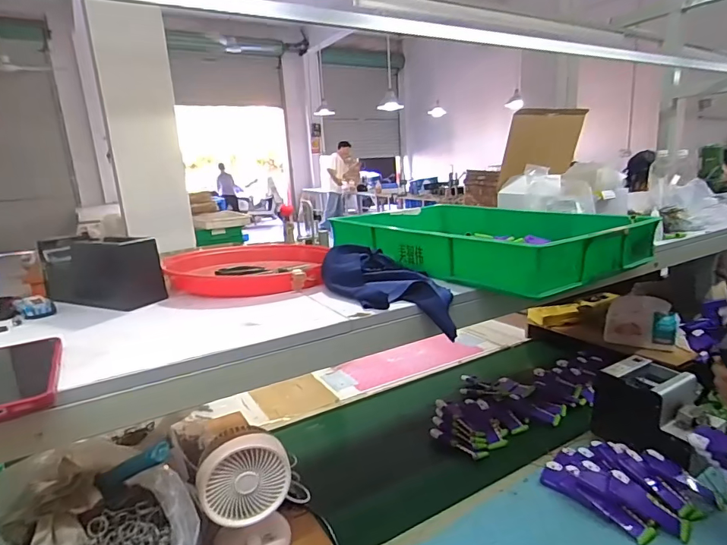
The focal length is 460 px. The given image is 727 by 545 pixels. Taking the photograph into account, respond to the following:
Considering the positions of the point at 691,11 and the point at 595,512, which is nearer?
the point at 595,512

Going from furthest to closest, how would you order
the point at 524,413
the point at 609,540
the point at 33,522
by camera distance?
the point at 524,413, the point at 609,540, the point at 33,522

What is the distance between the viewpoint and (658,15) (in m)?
1.718

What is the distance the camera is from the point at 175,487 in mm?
527

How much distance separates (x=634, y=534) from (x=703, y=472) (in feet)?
0.570

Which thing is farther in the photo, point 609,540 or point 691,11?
point 691,11

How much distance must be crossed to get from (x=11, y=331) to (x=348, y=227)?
0.574 metres

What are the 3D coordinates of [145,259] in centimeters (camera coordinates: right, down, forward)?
(-32.7, -1.8, 69.8)

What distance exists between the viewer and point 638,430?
788 mm

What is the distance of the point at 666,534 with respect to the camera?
65.2 cm

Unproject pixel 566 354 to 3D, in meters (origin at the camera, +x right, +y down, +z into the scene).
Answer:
(0.579, 0.236, 1.274)

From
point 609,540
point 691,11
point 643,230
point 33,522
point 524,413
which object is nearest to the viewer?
point 33,522

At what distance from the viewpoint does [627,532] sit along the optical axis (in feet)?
2.171

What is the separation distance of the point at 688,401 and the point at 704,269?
69.3 cm

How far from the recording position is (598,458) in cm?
76.8

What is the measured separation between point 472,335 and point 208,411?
0.823m

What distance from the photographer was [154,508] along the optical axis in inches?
20.84

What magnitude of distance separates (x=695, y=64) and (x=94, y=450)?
2103 mm

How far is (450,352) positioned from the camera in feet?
4.485

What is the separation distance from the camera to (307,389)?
3.833 ft

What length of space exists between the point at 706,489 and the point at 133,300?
939 mm

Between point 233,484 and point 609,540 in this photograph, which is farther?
point 609,540

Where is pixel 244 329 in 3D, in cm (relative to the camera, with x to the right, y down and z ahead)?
(-14.8, 7.2, 57.8)
